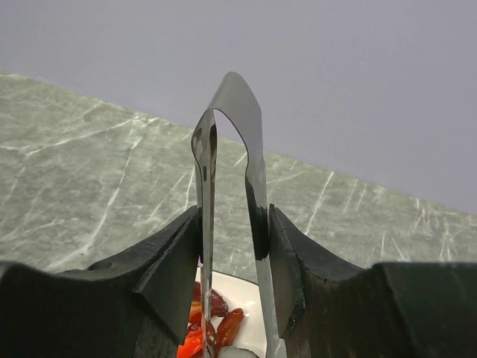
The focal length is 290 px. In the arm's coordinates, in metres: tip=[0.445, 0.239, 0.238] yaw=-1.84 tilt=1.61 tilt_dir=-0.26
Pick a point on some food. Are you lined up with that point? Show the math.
Food: at (222, 337)
Where the gripper would land if lowered vertically: (233, 213)
Gap right in the picture ≈ 0.018 m (measured in the arm's xy plane; from this camera angle, the point appears left of the landing spot)
Gap up in the picture ≈ -0.010 m
Picture right, in the arm's axes = (cos(yaw), sin(yaw)) = (cos(-1.84), sin(-1.84)) = (-0.266, -0.964)
Picture up, in the arm's axes = (-sin(yaw), cos(yaw)) = (0.964, -0.266)
Move = gap right × picture right + gap up × picture up = 0.018 × (-0.266, -0.964) + (-0.010) × (0.964, -0.266) = (-0.014, -0.015) m
Goal = tip + move = (0.445, 0.239) + (-0.014, -0.015) = (0.431, 0.224) m
Length of the move = √((-0.014)² + (-0.015)²) = 0.021 m
Lined up (within 0.02 m)? 0.021 ≥ 0.02, so no
